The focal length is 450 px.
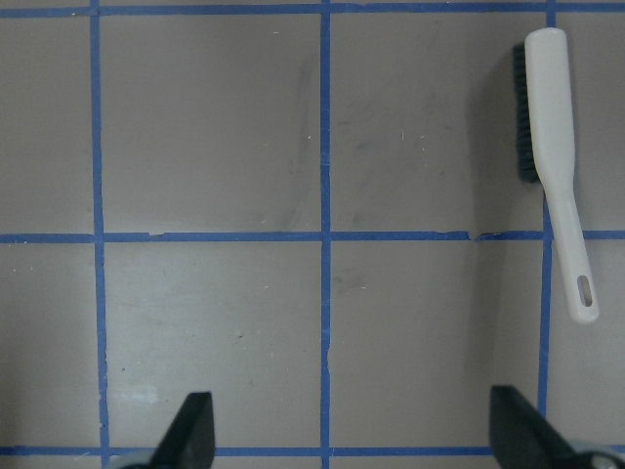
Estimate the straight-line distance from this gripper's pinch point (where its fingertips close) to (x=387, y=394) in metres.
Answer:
0.362

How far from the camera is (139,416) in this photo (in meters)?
0.499

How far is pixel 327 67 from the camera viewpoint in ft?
1.557

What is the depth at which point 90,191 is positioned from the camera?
1.587ft

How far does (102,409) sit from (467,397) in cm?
40.2

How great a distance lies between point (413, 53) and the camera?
1.552 ft

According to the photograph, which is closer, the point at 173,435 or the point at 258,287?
the point at 173,435

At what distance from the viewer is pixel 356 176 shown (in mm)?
482

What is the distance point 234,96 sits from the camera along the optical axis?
18.78 inches

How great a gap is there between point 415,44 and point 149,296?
0.389 m

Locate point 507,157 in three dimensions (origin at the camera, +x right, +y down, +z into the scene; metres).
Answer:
(0.205, -0.083, 0.480)

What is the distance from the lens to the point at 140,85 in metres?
0.477

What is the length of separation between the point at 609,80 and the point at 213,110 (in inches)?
16.46

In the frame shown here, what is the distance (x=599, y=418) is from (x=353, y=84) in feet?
1.488

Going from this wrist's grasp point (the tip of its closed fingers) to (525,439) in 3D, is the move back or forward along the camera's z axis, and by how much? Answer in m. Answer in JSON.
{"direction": "back", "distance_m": 0.040}

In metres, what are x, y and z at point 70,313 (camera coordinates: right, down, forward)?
(-0.264, 0.084, 0.492)

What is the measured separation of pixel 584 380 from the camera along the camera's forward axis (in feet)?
1.625

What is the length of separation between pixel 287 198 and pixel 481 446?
0.346 meters

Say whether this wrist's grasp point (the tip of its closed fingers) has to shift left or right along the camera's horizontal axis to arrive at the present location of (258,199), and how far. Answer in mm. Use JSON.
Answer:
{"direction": "left", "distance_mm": 71}

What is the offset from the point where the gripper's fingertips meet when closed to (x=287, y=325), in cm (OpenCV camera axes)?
(-4.1, 4.0, 33.2)

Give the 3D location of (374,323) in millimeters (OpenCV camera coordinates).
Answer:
(66, 95, 492)

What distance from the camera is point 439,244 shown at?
0.486m

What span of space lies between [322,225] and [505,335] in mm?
232

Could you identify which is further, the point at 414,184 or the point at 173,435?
the point at 414,184

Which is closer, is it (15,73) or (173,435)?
(173,435)
